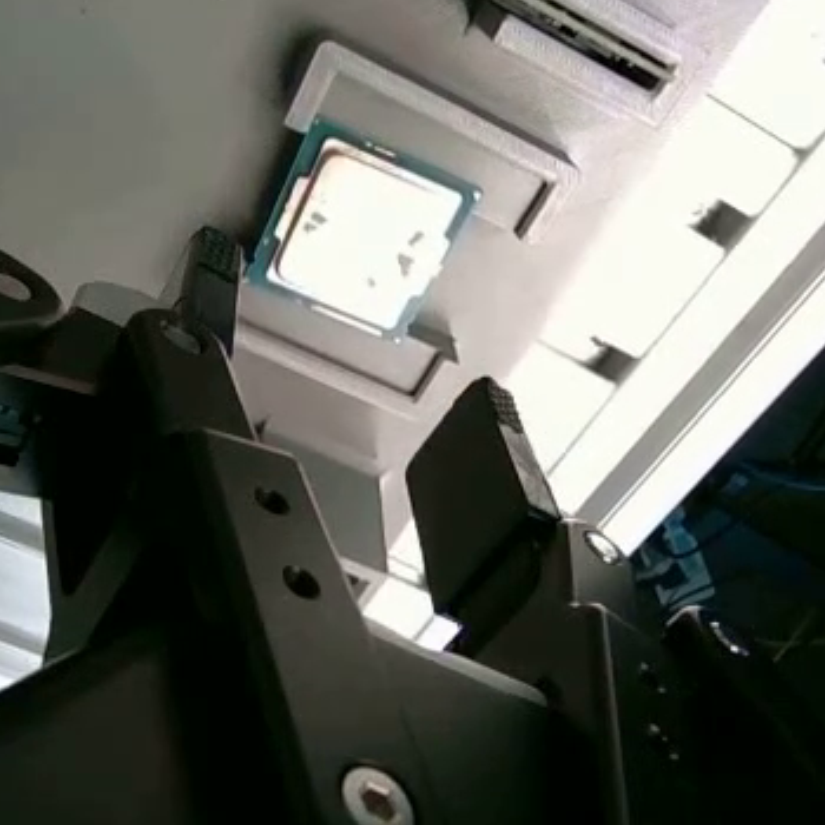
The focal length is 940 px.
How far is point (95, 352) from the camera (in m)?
0.12
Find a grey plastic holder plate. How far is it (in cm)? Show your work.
Position in the image: (522, 175)
Edges: (302, 80), (558, 205)
Size in pixels = √((558 - 302)² + (205 - 80)²) = 285 px
Actual size ≈ 5.7 cm
Depth = focal length · actual size / size in pixels = 940 · 5.7 / 285 = 18.8 cm
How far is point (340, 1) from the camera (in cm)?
17.9
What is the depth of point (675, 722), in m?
0.09
